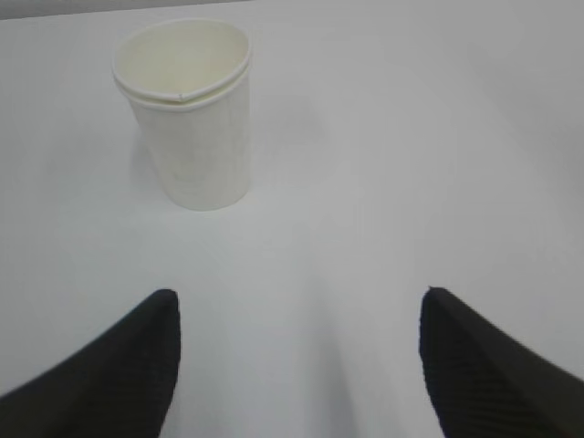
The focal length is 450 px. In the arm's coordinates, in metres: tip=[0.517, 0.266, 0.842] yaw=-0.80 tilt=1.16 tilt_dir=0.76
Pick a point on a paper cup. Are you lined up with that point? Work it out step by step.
Paper cup: pixel (186, 114)
Going straight down, the gripper lands at: (293, 436)
Error right in the picture: about -0.050 m
Error up in the picture: about 0.107 m
Picture right, in the arm's axes = (cos(yaw), sin(yaw)) = (cos(-0.80), sin(-0.80)) = (0.697, -0.717)
Picture up, in the arm's axes = (-sin(yaw), cos(yaw)) = (0.717, 0.697)
Move = error right * picture right + error up * picture up = -0.050 * (0.697, -0.717) + 0.107 * (0.717, 0.697) = (0.042, 0.110) m
New position = tip + move = (0.517, 0.266) + (0.042, 0.110) = (0.559, 0.376) m
Distance to move = sqrt(0.042^2 + 0.110^2) = 0.118 m
Lined up (within 0.02 m)? 0.118 >= 0.02, so no
